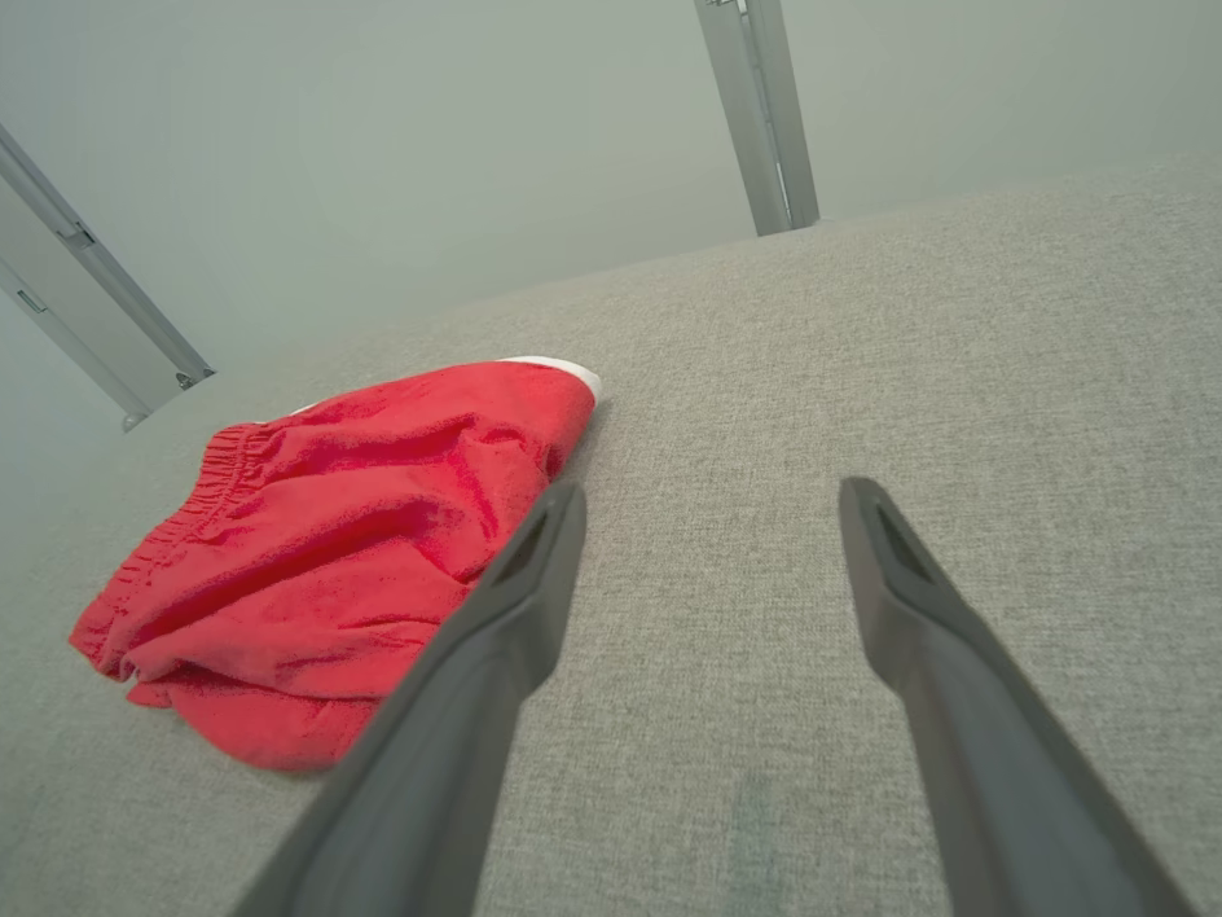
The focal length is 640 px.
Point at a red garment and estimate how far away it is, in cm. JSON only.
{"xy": [267, 614], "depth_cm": 20.0}
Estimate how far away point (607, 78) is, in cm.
60.4
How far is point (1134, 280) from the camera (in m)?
0.242
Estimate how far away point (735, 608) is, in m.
0.190
